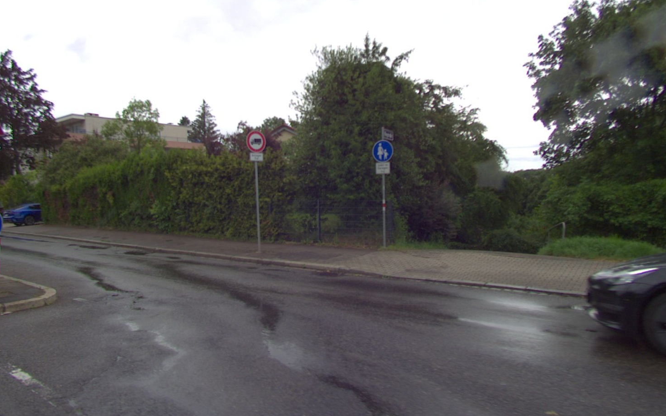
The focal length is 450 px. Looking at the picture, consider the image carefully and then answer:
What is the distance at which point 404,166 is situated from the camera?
51.1 feet

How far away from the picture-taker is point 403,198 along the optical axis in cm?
1490

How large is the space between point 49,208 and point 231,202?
1701cm

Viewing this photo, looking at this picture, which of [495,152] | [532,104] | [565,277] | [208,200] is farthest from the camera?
[495,152]

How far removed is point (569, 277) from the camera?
8.63 metres

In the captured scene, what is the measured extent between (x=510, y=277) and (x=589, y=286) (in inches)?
49.8

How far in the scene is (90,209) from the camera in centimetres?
2254

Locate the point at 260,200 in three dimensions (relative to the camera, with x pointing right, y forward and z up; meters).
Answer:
(-2.40, 14.81, 0.26)

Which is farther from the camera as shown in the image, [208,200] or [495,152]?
[495,152]

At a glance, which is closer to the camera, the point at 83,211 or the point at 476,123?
the point at 83,211

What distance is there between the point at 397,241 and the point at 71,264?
881cm

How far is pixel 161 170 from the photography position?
17.9 m

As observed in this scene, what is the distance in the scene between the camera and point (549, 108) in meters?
23.7

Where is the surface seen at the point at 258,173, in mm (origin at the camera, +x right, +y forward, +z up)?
(-2502, 14982, 1122)

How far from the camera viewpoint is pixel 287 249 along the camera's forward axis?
13018mm

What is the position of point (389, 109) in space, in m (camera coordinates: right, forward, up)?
(1.64, 13.53, 2.83)

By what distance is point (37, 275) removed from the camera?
921 centimetres

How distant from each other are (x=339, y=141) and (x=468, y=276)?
612cm

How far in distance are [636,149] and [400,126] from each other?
11343mm

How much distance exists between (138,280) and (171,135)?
141 feet

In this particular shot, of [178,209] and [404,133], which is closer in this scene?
[404,133]

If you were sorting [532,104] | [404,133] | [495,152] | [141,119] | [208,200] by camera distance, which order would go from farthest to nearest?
[141,119]
[495,152]
[532,104]
[208,200]
[404,133]

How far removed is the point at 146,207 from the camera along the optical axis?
19.2 m
